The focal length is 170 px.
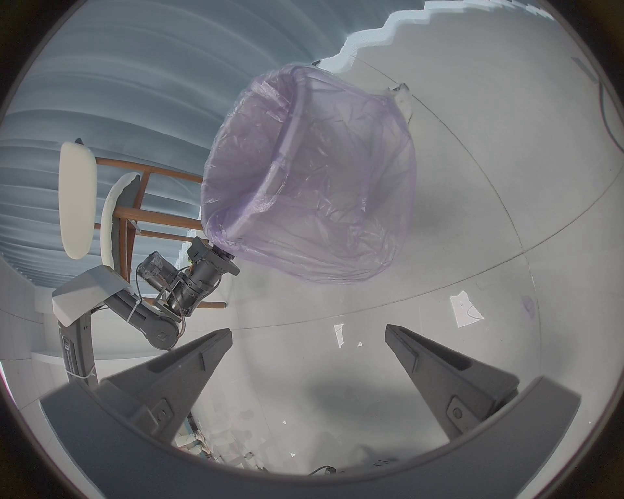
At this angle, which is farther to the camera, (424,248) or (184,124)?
(184,124)

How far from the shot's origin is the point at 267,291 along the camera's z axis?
484 mm

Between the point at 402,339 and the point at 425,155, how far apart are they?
1.063 feet

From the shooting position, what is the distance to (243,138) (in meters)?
0.237

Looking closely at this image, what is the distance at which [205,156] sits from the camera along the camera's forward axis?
0.633 metres

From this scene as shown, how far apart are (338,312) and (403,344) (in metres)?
0.264

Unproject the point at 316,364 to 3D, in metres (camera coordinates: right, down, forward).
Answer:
(0.012, 0.267, 0.345)

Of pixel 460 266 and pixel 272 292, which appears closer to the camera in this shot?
pixel 460 266

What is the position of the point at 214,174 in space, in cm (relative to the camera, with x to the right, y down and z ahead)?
(-15.3, -12.0, 22.9)

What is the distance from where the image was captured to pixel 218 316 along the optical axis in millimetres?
714

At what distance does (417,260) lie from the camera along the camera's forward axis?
0.796 feet

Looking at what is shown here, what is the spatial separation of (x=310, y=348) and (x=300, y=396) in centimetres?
16.6

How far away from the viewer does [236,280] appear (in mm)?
623

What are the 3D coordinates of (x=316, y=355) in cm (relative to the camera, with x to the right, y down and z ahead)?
(1.3, 24.2, 34.8)

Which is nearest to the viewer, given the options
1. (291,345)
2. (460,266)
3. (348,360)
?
(460,266)

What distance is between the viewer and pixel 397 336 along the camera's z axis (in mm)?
80

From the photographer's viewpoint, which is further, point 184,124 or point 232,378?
point 232,378

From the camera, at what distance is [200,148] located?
1.948 feet

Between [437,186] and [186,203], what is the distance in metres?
1.179

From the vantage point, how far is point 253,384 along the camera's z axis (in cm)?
49.8

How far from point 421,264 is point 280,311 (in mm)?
358

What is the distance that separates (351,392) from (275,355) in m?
0.249

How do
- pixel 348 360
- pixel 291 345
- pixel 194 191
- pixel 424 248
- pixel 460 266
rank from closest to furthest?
pixel 460 266 < pixel 424 248 < pixel 348 360 < pixel 291 345 < pixel 194 191
